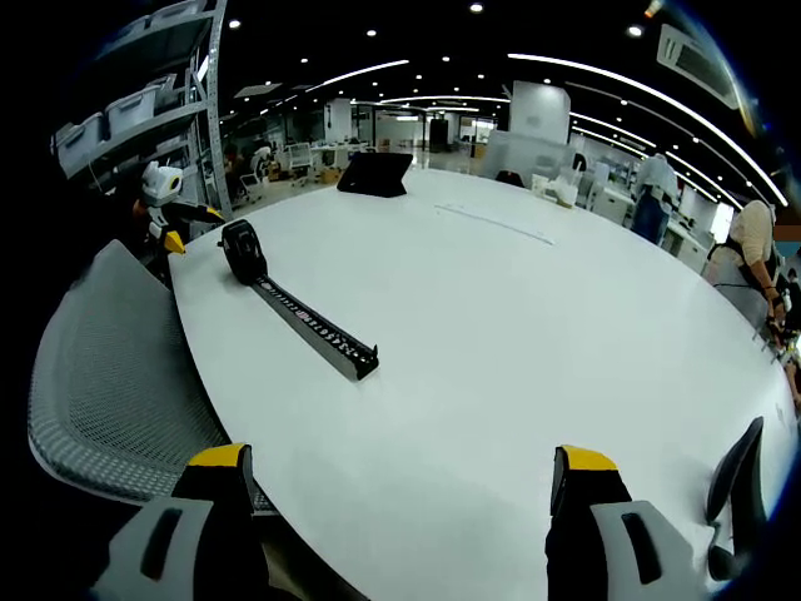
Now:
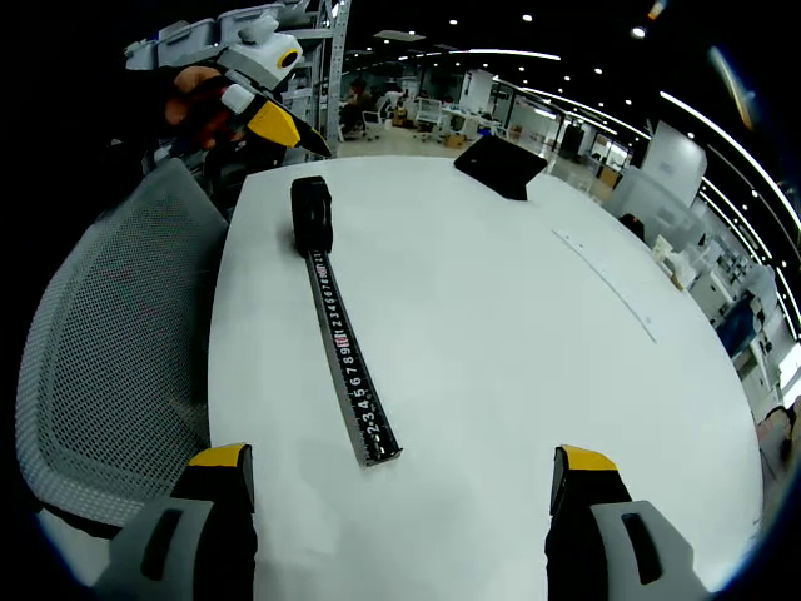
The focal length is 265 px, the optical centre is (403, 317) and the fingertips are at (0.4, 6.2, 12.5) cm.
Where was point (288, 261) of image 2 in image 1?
[236, 291]
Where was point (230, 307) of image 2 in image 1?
[201, 335]
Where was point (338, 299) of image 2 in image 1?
[289, 297]
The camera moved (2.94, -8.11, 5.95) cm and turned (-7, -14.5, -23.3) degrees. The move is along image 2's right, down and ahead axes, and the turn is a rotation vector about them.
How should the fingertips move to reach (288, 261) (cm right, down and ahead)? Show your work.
In image 1: (236, 291)
Lens distortion: too large to triangulate
Depth ≈ 29.6 cm
Right of the camera ≈ -14.0 cm
Down from the camera ≈ -6.8 cm
Offset = (right, down, depth) − fingertips = (-14.0, -6.8, 29.6) − (0.4, 6.2, 12.5) = (-14.4, -13.0, 17.1) cm
Between the fingers? no
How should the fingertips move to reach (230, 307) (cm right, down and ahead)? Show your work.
In image 1: (201, 335)
Lens distortion: too large to triangulate
Depth ≈ 24.0 cm
Right of the camera ≈ -18.5 cm
Down from the camera ≈ -1.1 cm
Offset = (right, down, depth) − fingertips = (-18.5, -1.1, 24.0) − (0.4, 6.2, 12.5) = (-18.9, -7.3, 11.5) cm
Between the fingers? no
